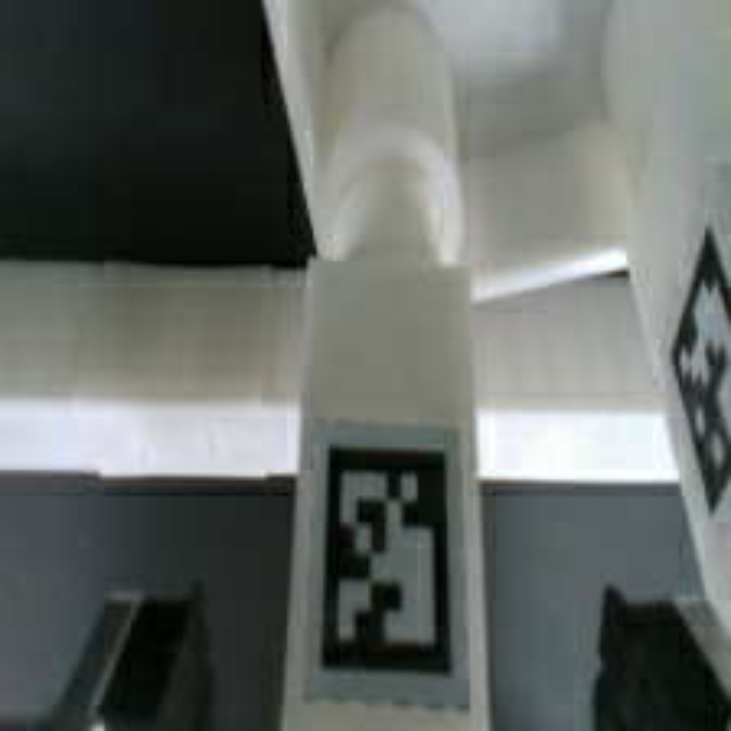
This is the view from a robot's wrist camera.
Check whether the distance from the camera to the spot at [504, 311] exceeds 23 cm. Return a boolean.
False
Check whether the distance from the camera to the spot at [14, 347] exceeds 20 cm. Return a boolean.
False
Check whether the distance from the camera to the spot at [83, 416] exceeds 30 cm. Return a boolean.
False
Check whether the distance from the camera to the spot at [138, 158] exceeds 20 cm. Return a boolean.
False
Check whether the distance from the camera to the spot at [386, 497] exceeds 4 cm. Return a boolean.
True
